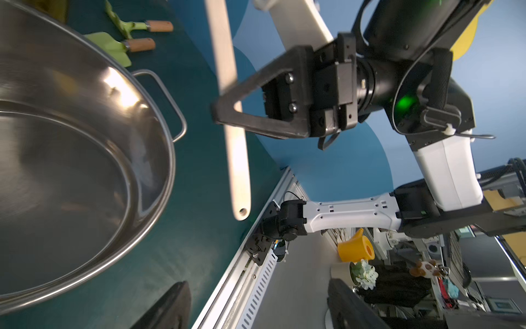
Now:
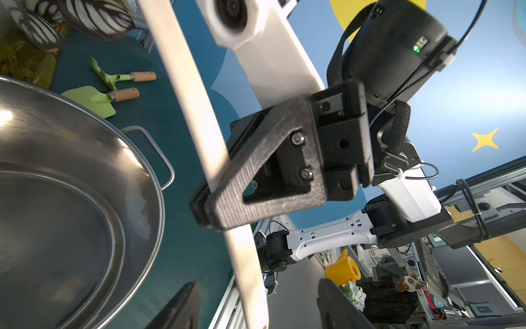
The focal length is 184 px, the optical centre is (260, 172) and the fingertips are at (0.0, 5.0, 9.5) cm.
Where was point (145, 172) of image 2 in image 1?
[153, 115]
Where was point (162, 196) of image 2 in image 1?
[172, 147]
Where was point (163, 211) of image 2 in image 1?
[174, 163]
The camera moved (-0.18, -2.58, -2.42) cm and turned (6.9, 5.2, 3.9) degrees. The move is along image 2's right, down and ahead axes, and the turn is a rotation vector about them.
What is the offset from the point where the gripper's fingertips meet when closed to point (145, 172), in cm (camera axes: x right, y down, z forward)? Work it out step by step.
Same point in image 1: (153, 115)
Lens distortion: small, but non-square pixels can throw off triangulation
Depth ≈ 25.9 cm
Right of the camera = (x − centre x) × depth ÷ focal length = (145 − 260) × 25.9 ÷ 184 = -16.2 cm
Down from the camera = (y − centre y) × depth ÷ focal length = (172 − 172) × 25.9 ÷ 184 = 0.0 cm
From the fingertips = (right, down, depth) − fingertips = (-16.2, 0.0, 25.9) − (0.0, 5.0, 9.5) = (-16.2, -5.0, 16.4) cm
Between the fingers? no
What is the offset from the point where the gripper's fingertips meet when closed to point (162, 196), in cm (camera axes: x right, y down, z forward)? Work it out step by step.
Same point in image 1: (172, 147)
Lens distortion: small, but non-square pixels can throw off triangulation
Depth ≈ 25.0 cm
Right of the camera ≈ -13.4 cm
Down from the camera ≈ 3.0 cm
From the fingertips = (right, down, depth) − fingertips = (-13.4, 3.0, 25.0) − (0.0, 5.0, 9.5) = (-13.4, -2.0, 15.5) cm
Between the fingers? no
